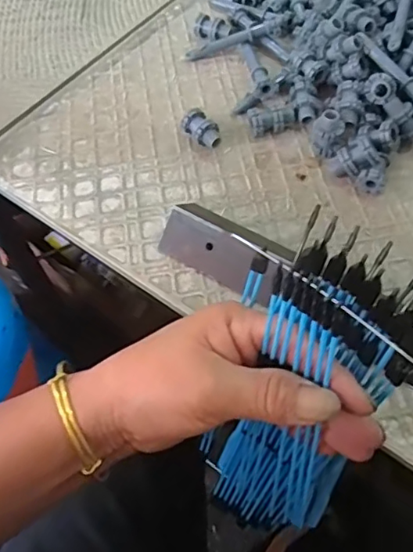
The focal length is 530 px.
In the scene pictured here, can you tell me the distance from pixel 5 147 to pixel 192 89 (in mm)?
177

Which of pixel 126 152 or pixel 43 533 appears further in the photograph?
pixel 43 533

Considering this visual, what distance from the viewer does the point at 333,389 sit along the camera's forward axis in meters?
0.251

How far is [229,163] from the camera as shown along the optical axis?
0.437m

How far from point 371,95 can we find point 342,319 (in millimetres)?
272

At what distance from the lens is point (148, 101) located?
0.478m

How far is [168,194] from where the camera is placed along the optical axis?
16.73 inches

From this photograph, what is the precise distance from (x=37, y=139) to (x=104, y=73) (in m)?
0.099

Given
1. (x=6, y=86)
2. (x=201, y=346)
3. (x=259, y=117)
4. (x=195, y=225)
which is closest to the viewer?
(x=201, y=346)

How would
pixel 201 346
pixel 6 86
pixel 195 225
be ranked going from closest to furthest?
pixel 201 346 → pixel 195 225 → pixel 6 86

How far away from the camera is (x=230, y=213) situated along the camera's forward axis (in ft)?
1.354

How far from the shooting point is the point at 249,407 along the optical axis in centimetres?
25.0

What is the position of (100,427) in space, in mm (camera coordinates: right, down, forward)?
(-51, 71, 273)

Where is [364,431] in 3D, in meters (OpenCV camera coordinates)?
(0.076, 0.073, 0.272)

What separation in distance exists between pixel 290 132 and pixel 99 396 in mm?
283

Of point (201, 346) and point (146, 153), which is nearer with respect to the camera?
point (201, 346)

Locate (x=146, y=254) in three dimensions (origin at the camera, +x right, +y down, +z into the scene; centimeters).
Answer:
(-4.4, -1.8, 39.7)

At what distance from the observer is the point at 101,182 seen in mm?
435

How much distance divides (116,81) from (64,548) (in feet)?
1.384

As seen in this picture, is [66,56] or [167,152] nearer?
[167,152]

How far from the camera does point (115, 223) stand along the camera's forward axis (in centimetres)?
41.4

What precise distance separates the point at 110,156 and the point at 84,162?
0.88 inches

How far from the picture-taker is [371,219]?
403 millimetres
